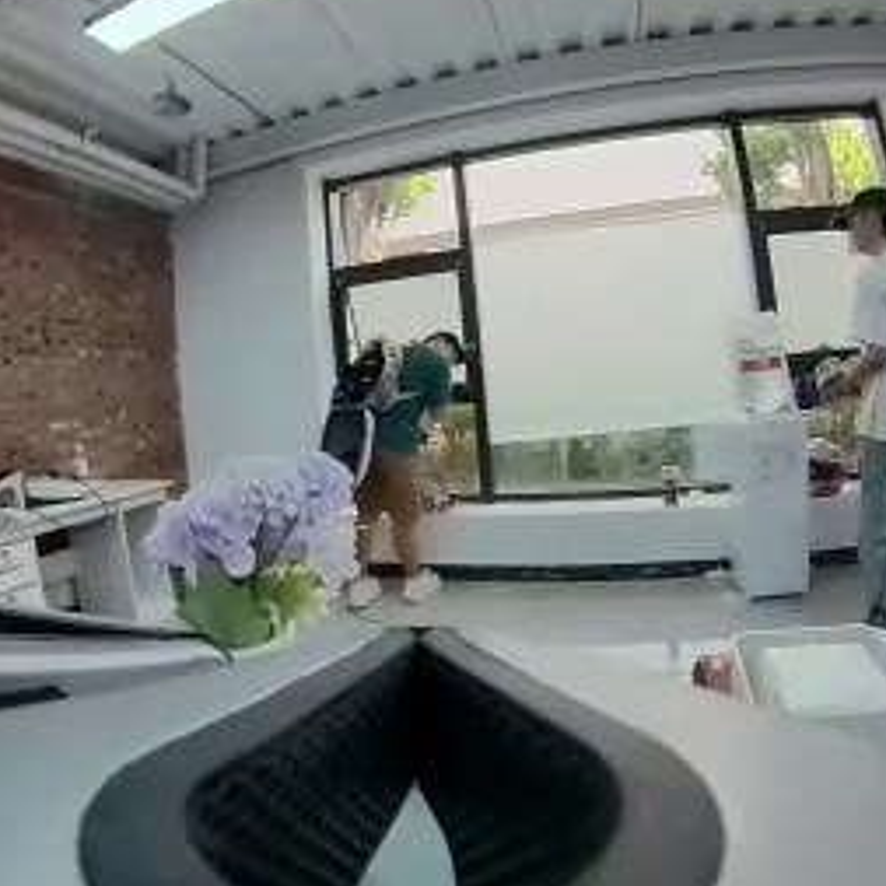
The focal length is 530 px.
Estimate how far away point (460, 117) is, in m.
2.878
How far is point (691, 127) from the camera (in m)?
2.743
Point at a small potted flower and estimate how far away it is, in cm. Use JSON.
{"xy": [253, 548], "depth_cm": 28.5}
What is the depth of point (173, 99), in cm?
208.6
